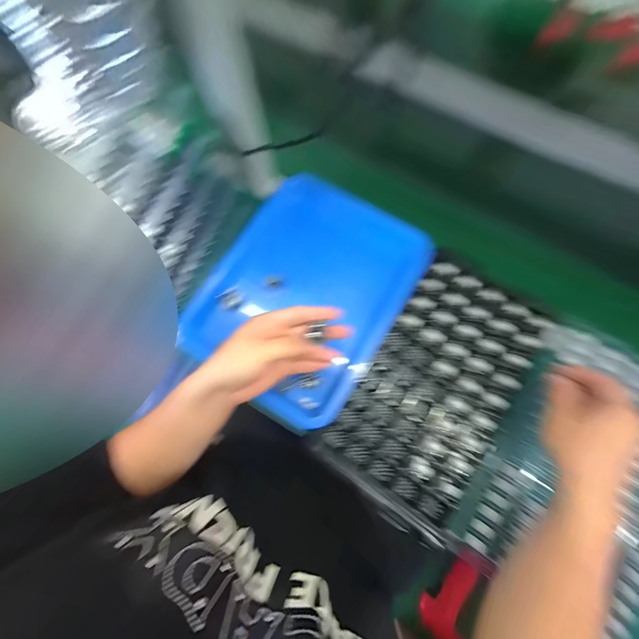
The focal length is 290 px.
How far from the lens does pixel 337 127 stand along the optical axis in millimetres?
633

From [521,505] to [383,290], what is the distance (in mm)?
331

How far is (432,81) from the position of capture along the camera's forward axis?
0.642 meters

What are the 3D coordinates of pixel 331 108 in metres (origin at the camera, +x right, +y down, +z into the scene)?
(0.025, -0.446, 0.612)

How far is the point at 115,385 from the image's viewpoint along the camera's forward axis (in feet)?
1.317

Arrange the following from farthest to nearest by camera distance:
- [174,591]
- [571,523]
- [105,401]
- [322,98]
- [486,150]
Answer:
1. [486,150]
2. [322,98]
3. [105,401]
4. [571,523]
5. [174,591]

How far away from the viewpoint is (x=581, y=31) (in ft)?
1.988

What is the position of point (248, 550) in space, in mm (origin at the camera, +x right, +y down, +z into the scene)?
(-66, 215, 269)

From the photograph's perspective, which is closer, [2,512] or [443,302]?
[2,512]

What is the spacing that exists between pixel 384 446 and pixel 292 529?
0.567 feet

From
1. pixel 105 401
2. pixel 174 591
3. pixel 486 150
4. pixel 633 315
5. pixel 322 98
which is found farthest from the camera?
pixel 633 315

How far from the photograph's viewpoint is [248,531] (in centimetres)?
28.4

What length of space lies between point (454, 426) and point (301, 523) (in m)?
0.251

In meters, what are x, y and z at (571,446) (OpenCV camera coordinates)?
(0.278, 0.140, 0.319)

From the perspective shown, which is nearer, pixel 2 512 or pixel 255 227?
pixel 2 512

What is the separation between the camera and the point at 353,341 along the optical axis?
16.64 inches

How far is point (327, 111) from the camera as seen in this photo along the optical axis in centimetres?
61.1

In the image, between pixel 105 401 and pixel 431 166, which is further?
pixel 431 166

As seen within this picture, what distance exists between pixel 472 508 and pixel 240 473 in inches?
12.32

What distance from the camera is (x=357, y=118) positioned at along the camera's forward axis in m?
0.633

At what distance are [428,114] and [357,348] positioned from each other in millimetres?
588

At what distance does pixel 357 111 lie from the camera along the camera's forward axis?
24.58 inches

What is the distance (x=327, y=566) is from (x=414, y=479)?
0.161 m
